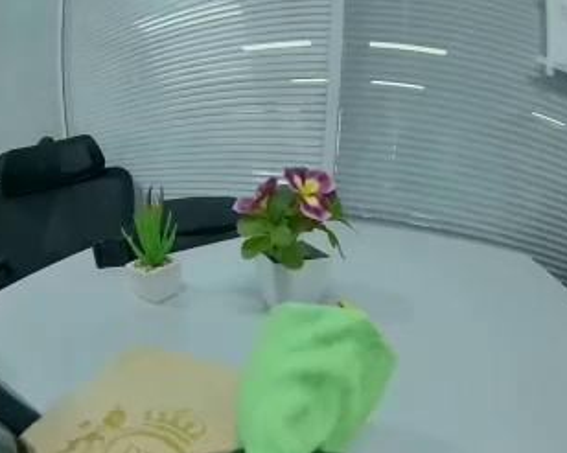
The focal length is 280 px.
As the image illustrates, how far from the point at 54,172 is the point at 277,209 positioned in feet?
3.205

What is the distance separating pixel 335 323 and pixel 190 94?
93.7 cm

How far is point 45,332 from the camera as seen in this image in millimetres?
245

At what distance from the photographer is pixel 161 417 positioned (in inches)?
4.33

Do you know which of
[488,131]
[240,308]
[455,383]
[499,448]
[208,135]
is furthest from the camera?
[208,135]

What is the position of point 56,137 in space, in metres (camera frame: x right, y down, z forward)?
(-1.000, -0.472, 1.094)

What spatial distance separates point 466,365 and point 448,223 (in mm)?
599

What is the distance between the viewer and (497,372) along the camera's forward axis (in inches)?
7.80

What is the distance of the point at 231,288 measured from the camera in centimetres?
36.2

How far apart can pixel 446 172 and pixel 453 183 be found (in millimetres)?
35

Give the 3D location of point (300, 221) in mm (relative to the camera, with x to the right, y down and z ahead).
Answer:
(16, -5, 255)

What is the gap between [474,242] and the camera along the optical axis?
67.5 cm

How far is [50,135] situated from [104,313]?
129.7 centimetres

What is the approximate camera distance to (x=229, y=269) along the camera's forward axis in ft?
1.398

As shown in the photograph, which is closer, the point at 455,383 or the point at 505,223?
the point at 455,383

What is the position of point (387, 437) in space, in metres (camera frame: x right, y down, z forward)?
(0.071, 0.134, 0.140)

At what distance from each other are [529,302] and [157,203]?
55.2 centimetres

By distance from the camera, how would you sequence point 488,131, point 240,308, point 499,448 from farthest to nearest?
1. point 488,131
2. point 240,308
3. point 499,448

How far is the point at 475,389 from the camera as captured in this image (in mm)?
179

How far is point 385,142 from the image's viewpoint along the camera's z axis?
742 mm

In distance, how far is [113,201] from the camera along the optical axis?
92.7 cm

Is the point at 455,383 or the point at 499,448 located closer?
the point at 499,448

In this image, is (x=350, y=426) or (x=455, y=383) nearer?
(x=350, y=426)
